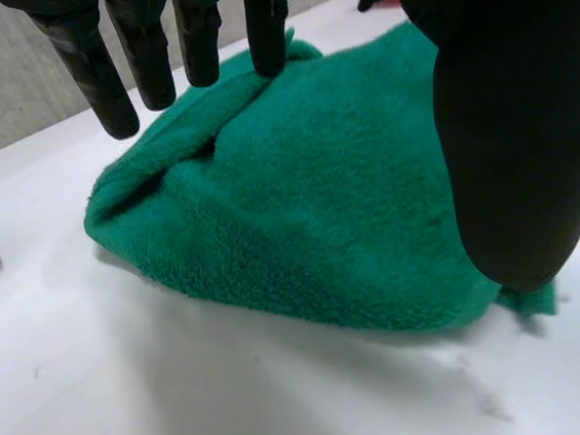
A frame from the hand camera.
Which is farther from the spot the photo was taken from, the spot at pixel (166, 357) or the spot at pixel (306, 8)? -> spot at pixel (306, 8)
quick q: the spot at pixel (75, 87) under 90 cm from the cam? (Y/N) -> Y.
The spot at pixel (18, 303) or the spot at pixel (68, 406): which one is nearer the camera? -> spot at pixel (68, 406)
